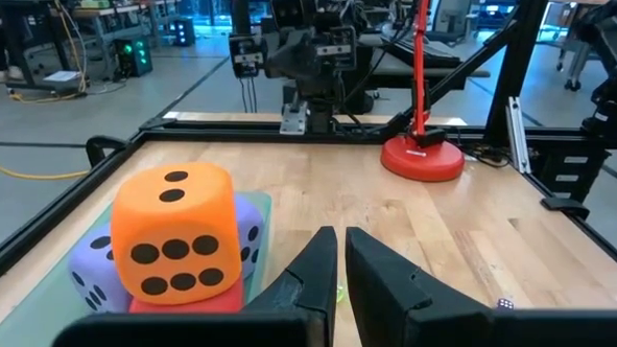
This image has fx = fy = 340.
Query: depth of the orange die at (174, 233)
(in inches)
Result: 8
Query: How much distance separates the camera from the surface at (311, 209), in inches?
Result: 20
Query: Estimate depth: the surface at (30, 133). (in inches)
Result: 111
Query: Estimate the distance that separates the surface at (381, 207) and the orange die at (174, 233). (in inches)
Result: 14
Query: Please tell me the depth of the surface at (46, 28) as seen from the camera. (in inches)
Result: 149
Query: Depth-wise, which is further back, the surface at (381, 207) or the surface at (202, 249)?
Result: surface at (381, 207)
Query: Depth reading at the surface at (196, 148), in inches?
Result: 26
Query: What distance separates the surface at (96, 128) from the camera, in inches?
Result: 115
